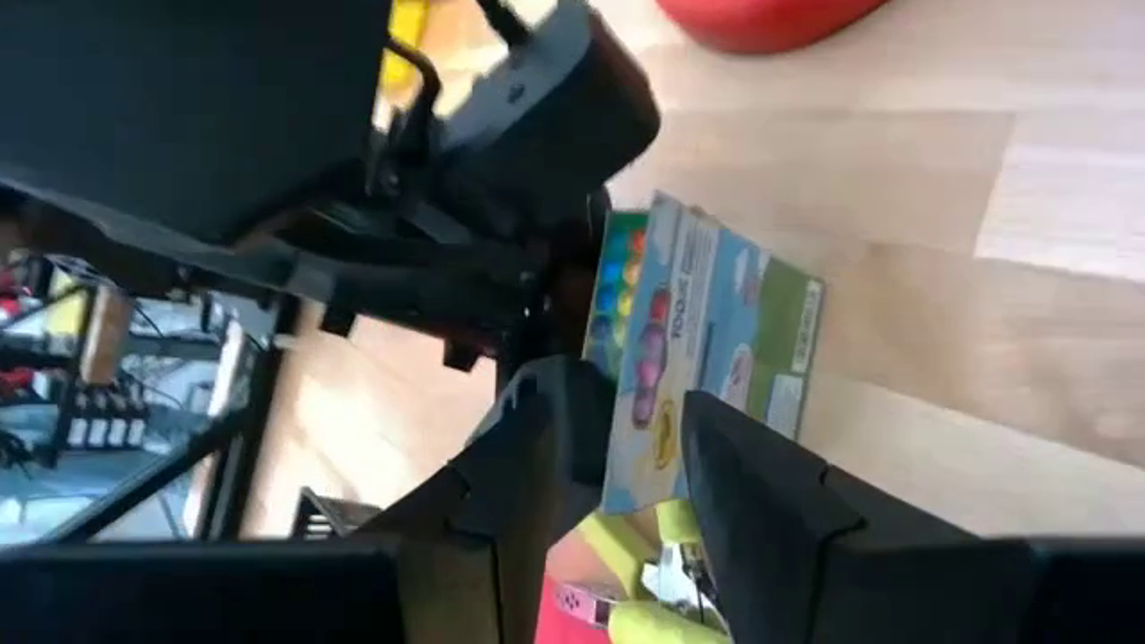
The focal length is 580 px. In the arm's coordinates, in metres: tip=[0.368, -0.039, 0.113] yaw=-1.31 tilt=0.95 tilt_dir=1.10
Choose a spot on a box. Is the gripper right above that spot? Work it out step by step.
Box: pixel (705, 310)
Where the gripper would land: (870, 431)
Gap right in the picture: about -0.013 m
Gap up in the picture: about 0.030 m
Picture right, in the arm's axes = (cos(yaw), sin(yaw)) = (cos(-1.31), sin(-1.31)) = (0.258, -0.966)
Picture up, in the arm's axes = (-sin(yaw), cos(yaw)) = (0.966, 0.258)
Move = gap right * picture right + gap up * picture up = -0.013 * (0.258, -0.966) + 0.030 * (0.966, 0.258) = (0.026, 0.020) m
Goal = tip + move = (0.368, -0.039) + (0.026, 0.020) = (0.394, -0.019) m
Distance to move = sqrt(0.026^2 + 0.020^2) = 0.033 m
Lined up (within 0.02 m)? 0.033 >= 0.02, so no
